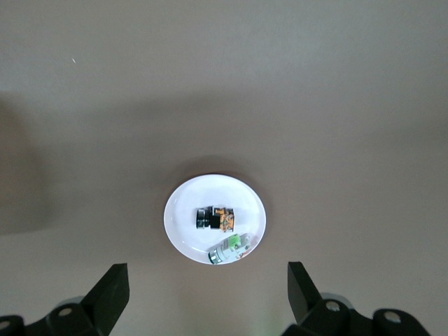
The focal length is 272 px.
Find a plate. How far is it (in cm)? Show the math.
Pixel: (183, 211)
Edge pixels: (164, 219), (265, 219)
Apparent size = 265 - 164 = 101 px
Physical size ≈ 18.5 cm
Distance = focal length · physical size / apparent size = 272 · 18.5 / 101 = 49.8 cm
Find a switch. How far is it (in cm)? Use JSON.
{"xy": [229, 249], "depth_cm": 48.7}
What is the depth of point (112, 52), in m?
0.413
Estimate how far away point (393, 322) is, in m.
0.092
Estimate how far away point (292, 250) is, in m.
0.529
